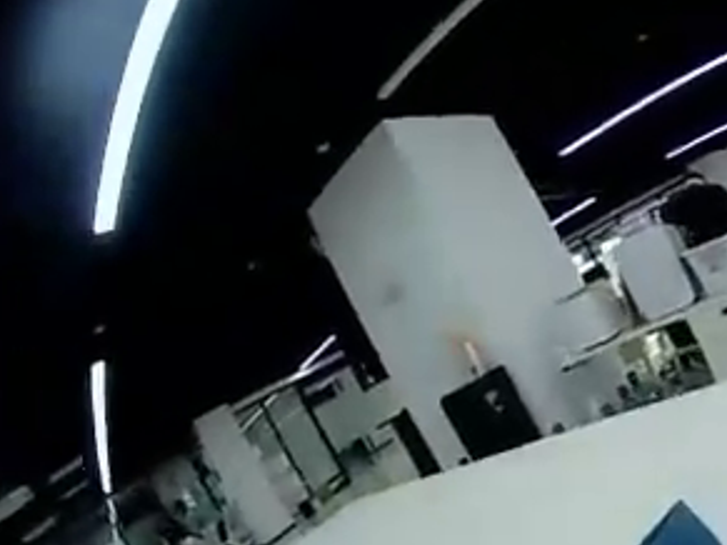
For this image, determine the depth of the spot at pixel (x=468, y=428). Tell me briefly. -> The camera is separated from the spot at pixel (x=468, y=428) by 2.571 meters.
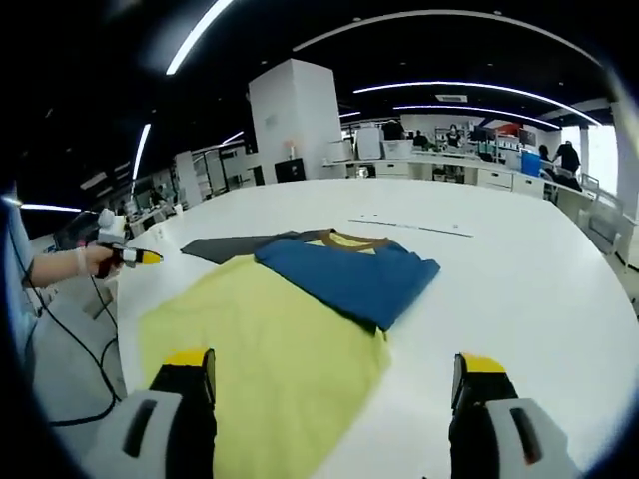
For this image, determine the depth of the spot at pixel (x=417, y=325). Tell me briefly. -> The camera is separated from the spot at pixel (x=417, y=325) by 0.204 meters.
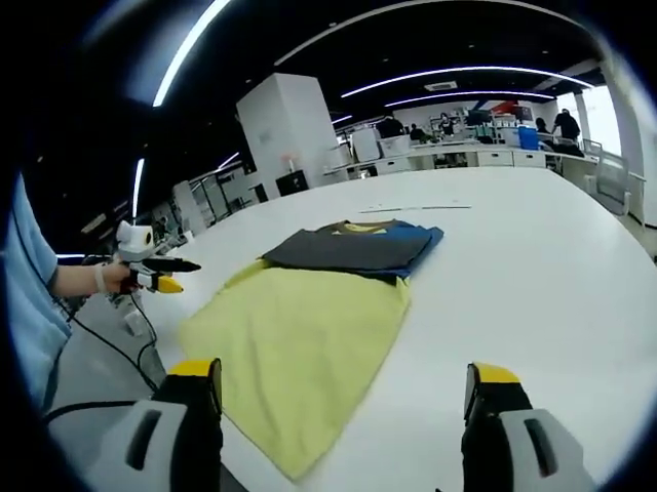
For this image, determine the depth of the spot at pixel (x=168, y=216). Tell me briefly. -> The camera is separated from the spot at pixel (x=168, y=216) by 4.367 meters.
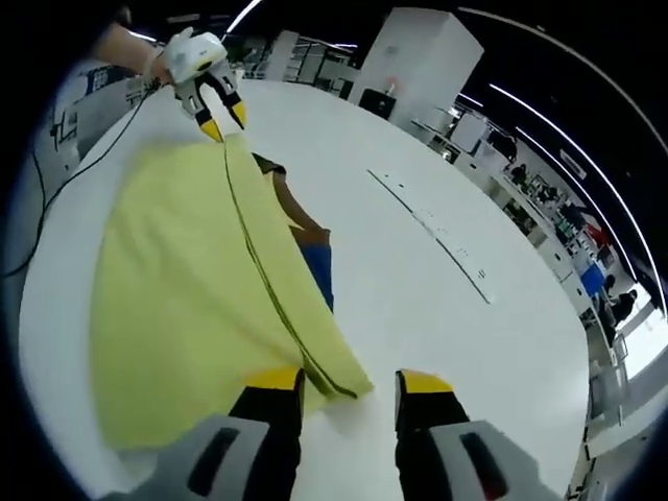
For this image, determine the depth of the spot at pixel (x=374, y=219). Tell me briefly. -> The camera is separated from the spot at pixel (x=374, y=219) by 0.262 meters.
